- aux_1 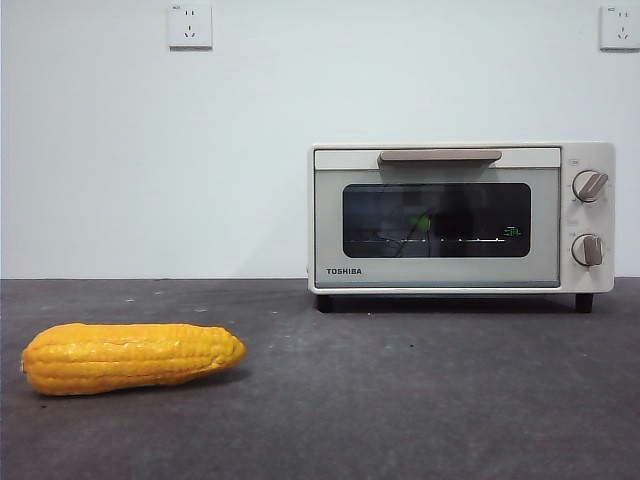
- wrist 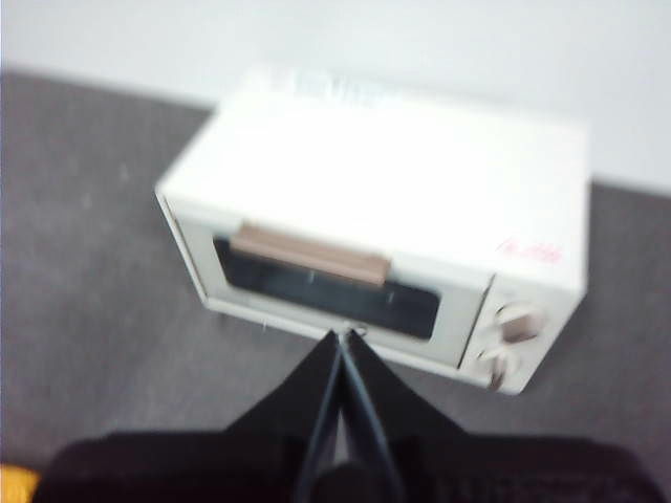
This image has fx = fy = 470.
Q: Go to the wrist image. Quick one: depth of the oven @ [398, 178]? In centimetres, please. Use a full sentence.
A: The distance from the camera to the oven @ [398, 178] is 42 centimeters.
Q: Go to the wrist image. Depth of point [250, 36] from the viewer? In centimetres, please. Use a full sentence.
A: Judging by eye, point [250, 36] is 71 centimeters from the camera.
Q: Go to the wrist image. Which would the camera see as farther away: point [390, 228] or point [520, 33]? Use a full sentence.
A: From the camera's viewpoint, the farther of point [390, 228] and point [520, 33] is point [520, 33].
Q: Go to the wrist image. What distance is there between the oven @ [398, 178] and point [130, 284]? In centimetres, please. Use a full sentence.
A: The distance from the oven @ [398, 178] to point [130, 284] is 38 centimeters.
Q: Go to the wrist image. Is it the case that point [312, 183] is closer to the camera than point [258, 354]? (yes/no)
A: Yes
